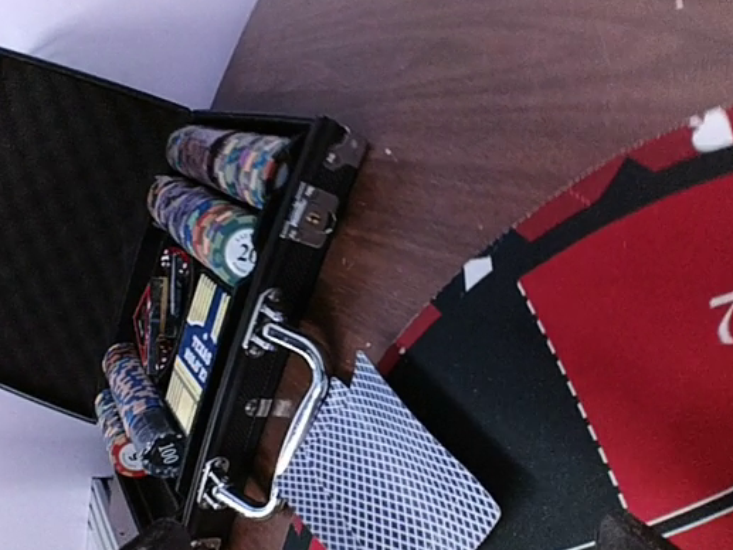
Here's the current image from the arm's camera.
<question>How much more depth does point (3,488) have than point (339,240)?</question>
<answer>Approximately 198 millimeters.</answer>
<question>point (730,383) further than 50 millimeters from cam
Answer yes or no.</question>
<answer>Yes.</answer>
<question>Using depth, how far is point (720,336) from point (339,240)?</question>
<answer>Looks like 173 millimeters.</answer>
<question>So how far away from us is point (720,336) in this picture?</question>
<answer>105 millimeters.</answer>
